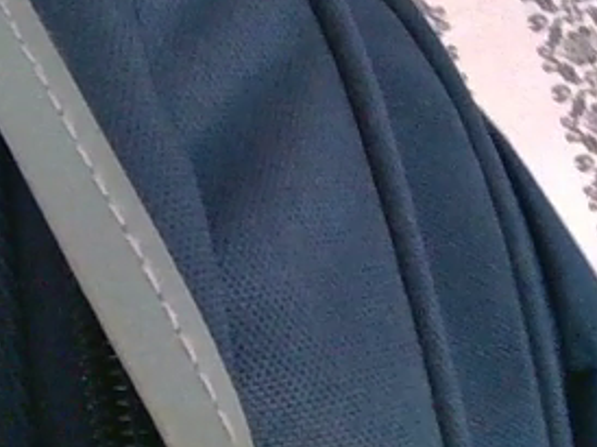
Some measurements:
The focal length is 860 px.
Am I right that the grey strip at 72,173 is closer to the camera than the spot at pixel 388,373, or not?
yes
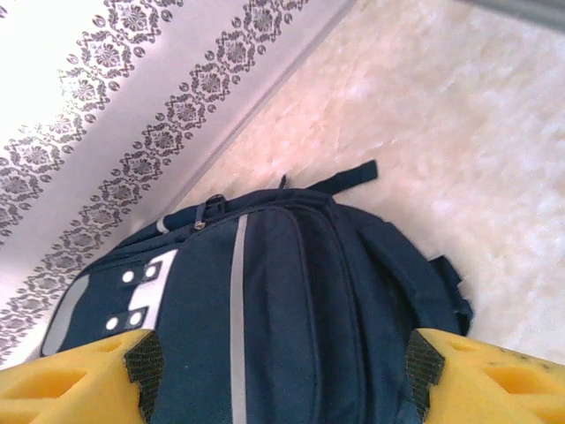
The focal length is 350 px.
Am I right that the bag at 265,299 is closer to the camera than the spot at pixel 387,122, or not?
yes
